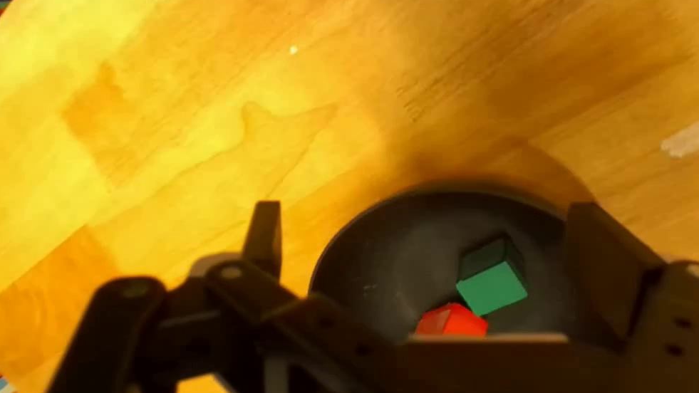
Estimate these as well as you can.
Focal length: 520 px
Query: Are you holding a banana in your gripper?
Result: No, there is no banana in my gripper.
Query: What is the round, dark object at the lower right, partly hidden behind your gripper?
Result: A black bowl or dish
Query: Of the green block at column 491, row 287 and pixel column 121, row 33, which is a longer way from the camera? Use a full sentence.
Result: Comparing pixel column 121, row 33 and the green block at column 491, row 287, the more distant object is pixel column 121, row 33.
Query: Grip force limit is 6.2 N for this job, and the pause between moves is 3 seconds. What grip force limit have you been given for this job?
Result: 6.2 N
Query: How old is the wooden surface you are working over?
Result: I can't tell the wooden surface's age from a photo.
